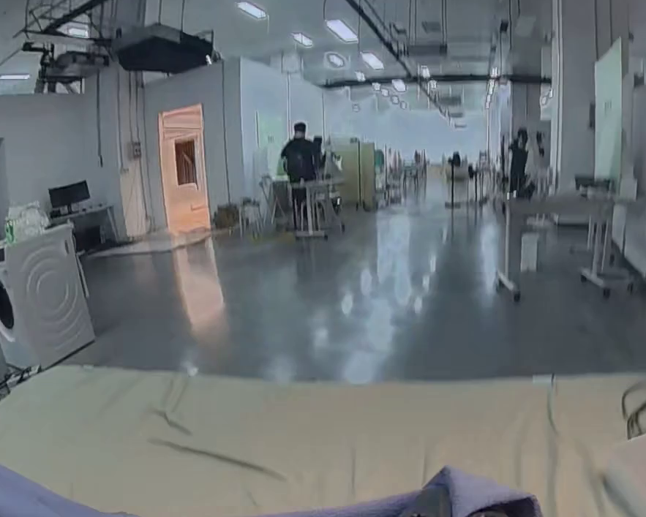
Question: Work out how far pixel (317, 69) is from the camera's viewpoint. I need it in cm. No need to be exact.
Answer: About 752 cm.

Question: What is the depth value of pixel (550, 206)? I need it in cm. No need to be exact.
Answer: Its depth is about 273 cm.

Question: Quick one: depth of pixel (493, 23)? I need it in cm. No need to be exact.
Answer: The camera is 639 cm from pixel (493, 23).

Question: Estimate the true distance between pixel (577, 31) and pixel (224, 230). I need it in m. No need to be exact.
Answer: Close to 6.19 m.

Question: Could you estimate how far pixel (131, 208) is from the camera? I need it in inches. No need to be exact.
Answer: 292 in.

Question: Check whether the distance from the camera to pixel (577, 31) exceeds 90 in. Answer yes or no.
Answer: yes

